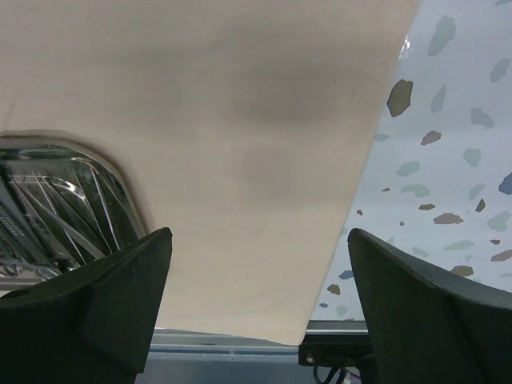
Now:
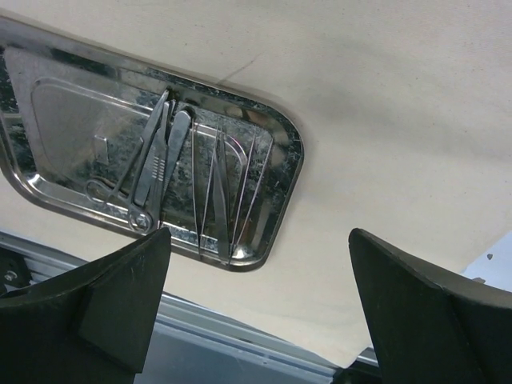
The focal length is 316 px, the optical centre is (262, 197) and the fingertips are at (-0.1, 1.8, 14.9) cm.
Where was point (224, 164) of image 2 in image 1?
[67, 203]
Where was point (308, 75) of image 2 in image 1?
[74, 102]
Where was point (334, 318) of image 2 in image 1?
[261, 306]
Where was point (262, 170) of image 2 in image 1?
[101, 198]
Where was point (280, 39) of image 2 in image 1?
[23, 76]
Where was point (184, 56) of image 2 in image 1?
out of view
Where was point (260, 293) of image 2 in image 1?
[183, 303]
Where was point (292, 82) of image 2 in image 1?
[65, 111]
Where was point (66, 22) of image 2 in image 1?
out of view
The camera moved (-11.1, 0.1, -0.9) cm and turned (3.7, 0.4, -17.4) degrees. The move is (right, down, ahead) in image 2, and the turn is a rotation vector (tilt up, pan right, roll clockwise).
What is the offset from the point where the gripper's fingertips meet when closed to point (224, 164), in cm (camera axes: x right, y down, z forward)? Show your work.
Same point in image 1: (67, 203)
Lens distortion: small
Without the rotation = (67, 203) rotated by (-3.7, -0.4, 17.4) degrees = (69, 164)
Disparity in x = 69 − 224 = -155 px
Pixels from centre = 69 − 262 = -193 px
Depth = (focal length × move right − pixels from centre × move ahead) / disparity = (316 × (-11.1) − (-193) × (-0.9)) / (-155) = (-3507.6 − 173.7) / (-155) = -3681.3 / (-155) = 23.8 cm
Right of the camera = (x − centre x) × depth / focal length = (224 − 262) × 23.8 / 316 = -2.9 cm
Down from the camera = (y − centre y) × depth / focal length = (164 − 197) × 23.8 / 316 = -2.5 cm
Offset = (right, down, depth) − fingertips = (-2.9, -2.5, 23.8) − (-0.1, 1.8, 14.9) = (-2.8, -4.3, 8.9) cm
If I closed now, would that point be between the fingertips? no
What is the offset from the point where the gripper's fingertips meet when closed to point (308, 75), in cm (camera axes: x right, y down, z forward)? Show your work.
Same point in image 1: (74, 102)
Lens distortion: small
Without the rotation = (74, 102) rotated by (-3.7, -0.4, 17.4) degrees = (109, 72)
Disparity in x = 109 − 308 = -199 px
Pixels from centre = 109 − 262 = -153 px
Depth = (focal length × move right − pixels from centre × move ahead) / disparity = (316 × (-11.1) − (-153) × (-0.9)) / (-199) = (-3507.6 − 137.7) / (-199) = -3645.3 / (-199) = 18.3 cm
Right of the camera = (x − centre x) × depth / focal length = (308 − 262) × 18.3 / 316 = 2.7 cm
Down from the camera = (y − centre y) × depth / focal length = (75 − 197) × 18.3 / 316 = -7.1 cm
Offset = (right, down, depth) − fingertips = (2.7, -7.1, 18.3) − (-0.1, 1.8, 14.9) = (2.8, -8.9, 3.4) cm
If I closed now, would that point be between the fingertips? no
